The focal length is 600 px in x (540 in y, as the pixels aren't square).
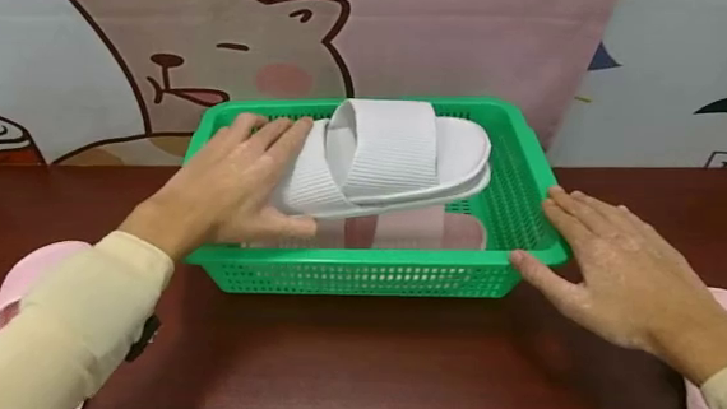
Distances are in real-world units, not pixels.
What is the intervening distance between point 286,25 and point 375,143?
0.204 meters

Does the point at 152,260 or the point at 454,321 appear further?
the point at 454,321

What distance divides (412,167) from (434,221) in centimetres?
10.8

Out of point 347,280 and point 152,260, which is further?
point 347,280

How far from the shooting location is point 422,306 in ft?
1.970

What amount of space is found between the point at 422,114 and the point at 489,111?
17.5 centimetres

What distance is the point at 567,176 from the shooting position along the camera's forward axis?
2.719 feet

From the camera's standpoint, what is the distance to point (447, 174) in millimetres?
509

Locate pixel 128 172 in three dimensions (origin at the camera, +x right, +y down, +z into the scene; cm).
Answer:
(-31.3, -4.7, 76.8)

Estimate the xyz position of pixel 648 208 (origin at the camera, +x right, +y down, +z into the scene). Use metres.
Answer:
(0.347, 0.004, 0.797)

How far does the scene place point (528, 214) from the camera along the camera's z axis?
0.585m

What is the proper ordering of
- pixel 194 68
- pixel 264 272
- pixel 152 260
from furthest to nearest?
pixel 194 68 → pixel 264 272 → pixel 152 260

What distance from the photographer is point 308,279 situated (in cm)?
55.8

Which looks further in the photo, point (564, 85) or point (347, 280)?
point (564, 85)

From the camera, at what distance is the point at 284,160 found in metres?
0.474

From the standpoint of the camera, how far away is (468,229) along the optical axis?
0.608 m

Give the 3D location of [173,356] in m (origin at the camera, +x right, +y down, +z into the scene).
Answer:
(-0.172, 0.153, 0.533)

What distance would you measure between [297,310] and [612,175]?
472 millimetres

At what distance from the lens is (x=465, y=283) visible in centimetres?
57.4

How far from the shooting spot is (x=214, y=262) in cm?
54.1

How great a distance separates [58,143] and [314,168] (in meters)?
0.419

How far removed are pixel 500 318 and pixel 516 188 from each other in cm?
14.3

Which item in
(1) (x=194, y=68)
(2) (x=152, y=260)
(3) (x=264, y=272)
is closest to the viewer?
(2) (x=152, y=260)
